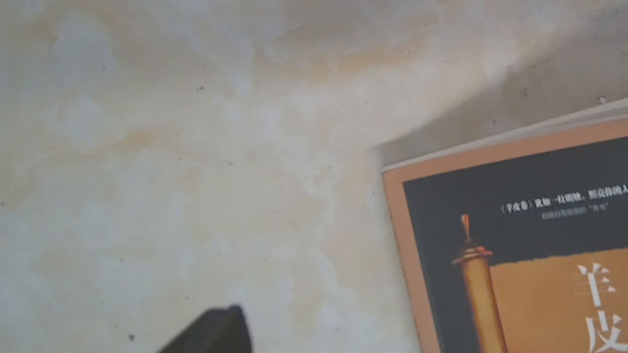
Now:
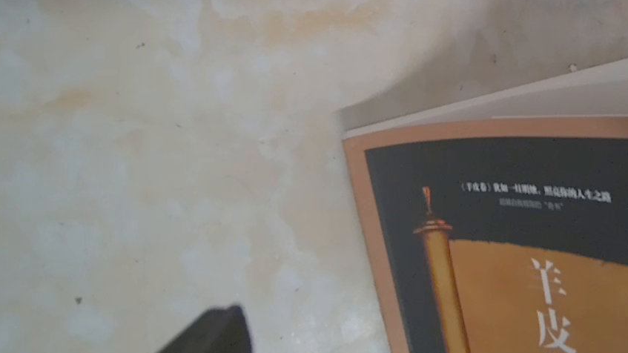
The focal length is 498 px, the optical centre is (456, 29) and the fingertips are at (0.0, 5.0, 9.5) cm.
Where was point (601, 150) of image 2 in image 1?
out of view
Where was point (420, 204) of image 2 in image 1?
[459, 233]
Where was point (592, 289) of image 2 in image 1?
out of view
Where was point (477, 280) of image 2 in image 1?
[520, 302]
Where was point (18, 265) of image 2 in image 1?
[80, 301]
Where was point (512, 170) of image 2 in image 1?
[553, 184]
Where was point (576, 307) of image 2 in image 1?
[626, 300]
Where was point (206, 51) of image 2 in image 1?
[257, 92]
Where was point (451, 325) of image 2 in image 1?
out of view
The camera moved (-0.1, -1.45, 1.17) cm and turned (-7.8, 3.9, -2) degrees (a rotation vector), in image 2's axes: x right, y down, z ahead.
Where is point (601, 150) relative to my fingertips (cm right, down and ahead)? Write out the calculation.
Match in image 1: out of view, so can't triangulate
Estimated depth ≈ 14.4 cm
Right of the camera ≈ 4.2 cm
Down from the camera ≈ 3.3 cm
From the fingertips = (right, down, depth) − fingertips = (4.2, 3.3, 14.4) − (0.0, 5.0, 9.5) = (4.2, -1.7, 4.9) cm
If I closed now, would that point be between the fingertips? no
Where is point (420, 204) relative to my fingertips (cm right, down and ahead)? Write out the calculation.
Match in image 1: (459, 233)
Lens distortion: small
Corrected for the turn = (459, 233) rotated by (7.8, -3.9, 2) degrees = (420, 157)
Parallax in y = 157 − 204 = -47 px
Pixels from centre = 157 − 29 = 128 px
Depth = (focal length × move down − pixels from centre × move ahead) ÷ parallax = (498 × (-1.45) − 128 × 1.17) ÷ (-47) = (-722.1 − 149.76) ÷ (-47) = -871.86 ÷ (-47) = 18.6 cm
Right of the camera ≈ -1.4 cm
Down from the camera ≈ 6.1 cm
From the fingertips = (right, down, depth) − fingertips = (-1.4, 6.1, 18.6) − (0.0, 5.0, 9.5) = (-1.4, 1.1, 9.1) cm
If I closed now, would that point be between the fingertips? no
